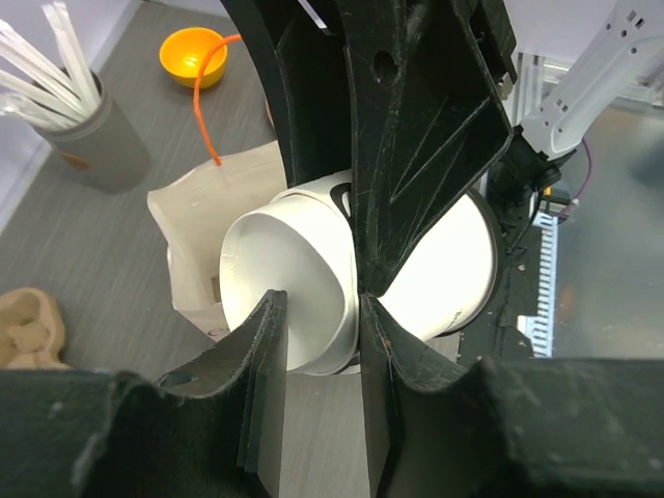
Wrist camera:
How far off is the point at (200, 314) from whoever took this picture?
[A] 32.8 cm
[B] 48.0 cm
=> [A]
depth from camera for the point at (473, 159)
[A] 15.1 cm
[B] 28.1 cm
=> [A]
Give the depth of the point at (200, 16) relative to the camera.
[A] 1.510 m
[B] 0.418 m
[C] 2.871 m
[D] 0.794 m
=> [D]
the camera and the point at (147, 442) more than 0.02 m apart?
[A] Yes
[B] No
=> [A]
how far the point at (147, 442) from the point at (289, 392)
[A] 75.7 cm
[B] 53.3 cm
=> [B]
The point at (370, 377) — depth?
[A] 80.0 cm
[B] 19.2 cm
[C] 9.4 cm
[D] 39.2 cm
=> [C]
